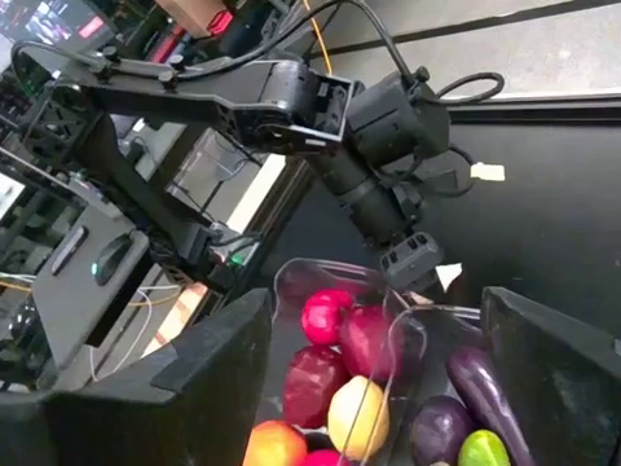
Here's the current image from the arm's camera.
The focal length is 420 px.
In this picture, how far from the camera is the spot at column 617, row 269? Use millimetres. Roughly is fine. Digits only.
363

how much behind the spot at column 239, row 379 is the spot at column 69, row 303
Use millimetres. Roughly is fine. Digits only.
1004

how far away is the spot at column 349, row 209 from the camera in this shot
Use millimetres. Roughly is fine. Digits only.
412

